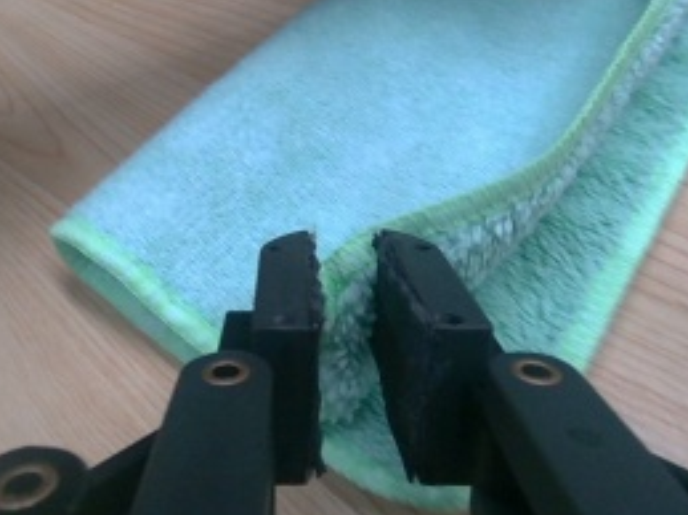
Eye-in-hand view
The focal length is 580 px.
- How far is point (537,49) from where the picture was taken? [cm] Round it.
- 18cm
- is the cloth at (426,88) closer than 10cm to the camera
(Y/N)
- N
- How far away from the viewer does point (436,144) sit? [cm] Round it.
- 16cm
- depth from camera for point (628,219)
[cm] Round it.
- 14cm
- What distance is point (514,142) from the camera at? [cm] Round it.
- 16cm
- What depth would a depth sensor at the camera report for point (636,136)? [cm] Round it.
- 16cm
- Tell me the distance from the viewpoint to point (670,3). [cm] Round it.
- 17cm
